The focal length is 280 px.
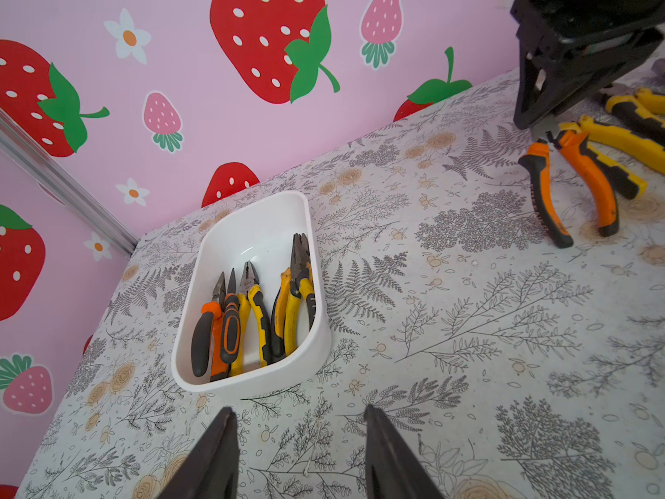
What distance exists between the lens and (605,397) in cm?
19.8

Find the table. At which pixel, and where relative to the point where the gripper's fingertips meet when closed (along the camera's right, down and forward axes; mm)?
(480, 345), offset (130, 22, 148)

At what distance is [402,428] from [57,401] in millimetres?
546

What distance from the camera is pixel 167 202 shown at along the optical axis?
1.923ft

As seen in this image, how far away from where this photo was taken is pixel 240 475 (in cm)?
23.6

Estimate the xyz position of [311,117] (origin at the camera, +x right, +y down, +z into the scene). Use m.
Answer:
(-0.042, -0.229, 0.526)

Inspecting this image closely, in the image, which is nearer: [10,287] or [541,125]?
[541,125]

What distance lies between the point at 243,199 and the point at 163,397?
1.153ft

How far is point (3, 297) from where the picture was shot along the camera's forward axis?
391mm

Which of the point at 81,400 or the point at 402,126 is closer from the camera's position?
the point at 81,400

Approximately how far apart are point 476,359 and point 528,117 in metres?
0.201

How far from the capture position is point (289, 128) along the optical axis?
53.2 centimetres

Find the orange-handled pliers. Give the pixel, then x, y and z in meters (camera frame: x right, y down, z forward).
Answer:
(592, 173), at (0.213, -0.058, 0.254)

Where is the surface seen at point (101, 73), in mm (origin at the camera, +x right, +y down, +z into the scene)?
(-386, -275, 441)

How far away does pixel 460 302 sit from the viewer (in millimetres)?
270

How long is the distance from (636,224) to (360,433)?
11.32 inches

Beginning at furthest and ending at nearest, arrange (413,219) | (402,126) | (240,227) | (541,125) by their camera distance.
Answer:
1. (402,126)
2. (240,227)
3. (413,219)
4. (541,125)

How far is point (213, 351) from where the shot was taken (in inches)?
11.32

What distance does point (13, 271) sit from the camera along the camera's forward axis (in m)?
0.413
